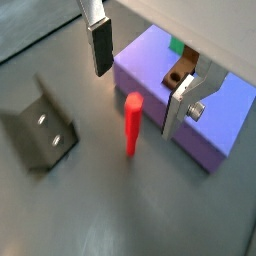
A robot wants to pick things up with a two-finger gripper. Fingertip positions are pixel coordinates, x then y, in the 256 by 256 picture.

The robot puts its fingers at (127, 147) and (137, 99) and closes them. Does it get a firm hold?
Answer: Yes

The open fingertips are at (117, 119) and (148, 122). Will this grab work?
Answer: Yes

